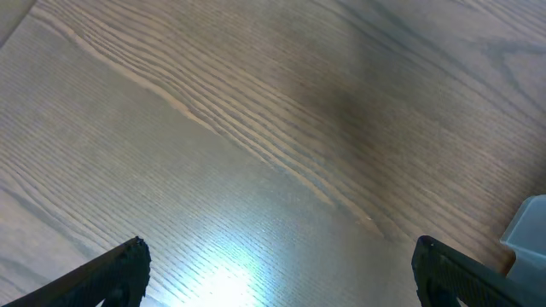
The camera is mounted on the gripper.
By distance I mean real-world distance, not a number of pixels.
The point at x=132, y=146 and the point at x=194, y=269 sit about 0.16m from each other.
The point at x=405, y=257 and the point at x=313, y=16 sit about 0.30m from each other.
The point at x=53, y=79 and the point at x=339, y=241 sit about 0.39m from each other.
